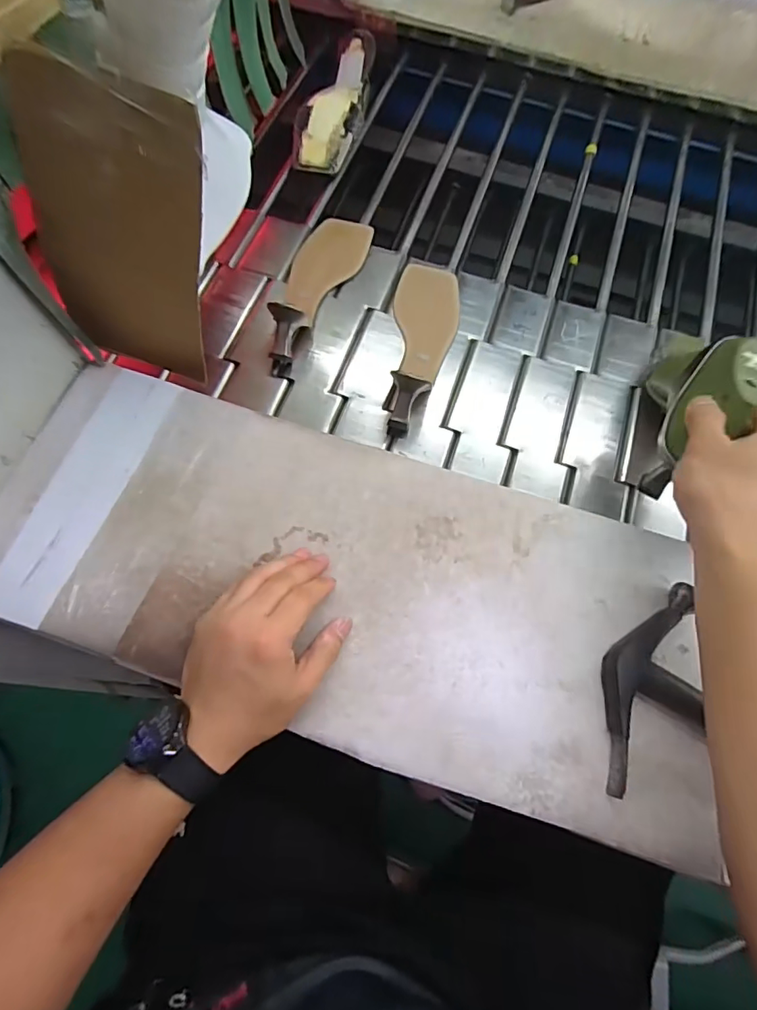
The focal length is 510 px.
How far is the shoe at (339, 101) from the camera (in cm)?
68.8
